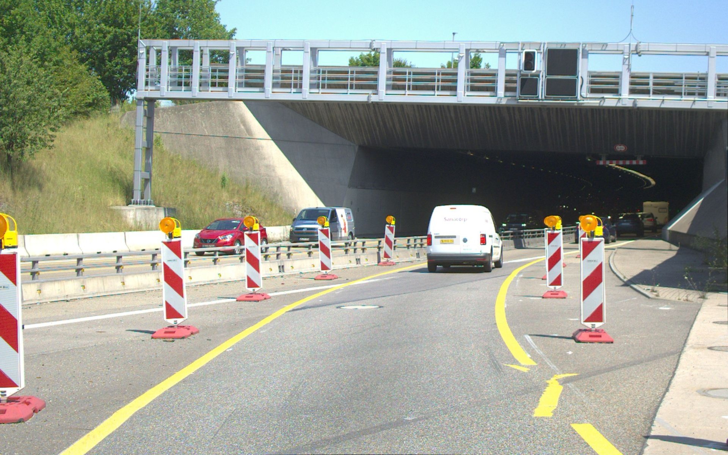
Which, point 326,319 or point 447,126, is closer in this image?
point 326,319

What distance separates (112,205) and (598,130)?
3203 centimetres

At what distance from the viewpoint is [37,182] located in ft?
186

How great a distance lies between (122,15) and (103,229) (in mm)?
23982

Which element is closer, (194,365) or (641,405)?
(641,405)

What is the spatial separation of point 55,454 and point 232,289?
18.6 m

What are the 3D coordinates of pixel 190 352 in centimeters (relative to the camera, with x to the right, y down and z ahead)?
(-192, 145, 1463)

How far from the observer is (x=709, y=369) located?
1316 cm

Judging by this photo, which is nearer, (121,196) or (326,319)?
(326,319)

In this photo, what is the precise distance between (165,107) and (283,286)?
36.3 meters

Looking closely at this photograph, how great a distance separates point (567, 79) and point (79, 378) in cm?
4654

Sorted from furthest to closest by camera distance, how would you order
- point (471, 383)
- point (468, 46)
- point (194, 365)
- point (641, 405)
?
1. point (468, 46)
2. point (194, 365)
3. point (471, 383)
4. point (641, 405)

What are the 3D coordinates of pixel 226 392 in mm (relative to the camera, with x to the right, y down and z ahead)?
(-1159, 1450, 11187)

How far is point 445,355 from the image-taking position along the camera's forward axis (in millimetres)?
14224

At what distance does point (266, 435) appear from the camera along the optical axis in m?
9.06

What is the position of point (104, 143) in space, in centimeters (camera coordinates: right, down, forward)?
(-1333, -411, 6751)

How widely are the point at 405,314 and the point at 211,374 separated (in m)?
8.11

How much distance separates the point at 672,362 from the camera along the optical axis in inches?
539

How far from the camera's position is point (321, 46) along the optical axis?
59.7m

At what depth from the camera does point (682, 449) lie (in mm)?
8546

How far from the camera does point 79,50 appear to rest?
70951mm

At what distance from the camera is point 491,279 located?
103 feet

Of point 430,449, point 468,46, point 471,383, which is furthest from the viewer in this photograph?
point 468,46
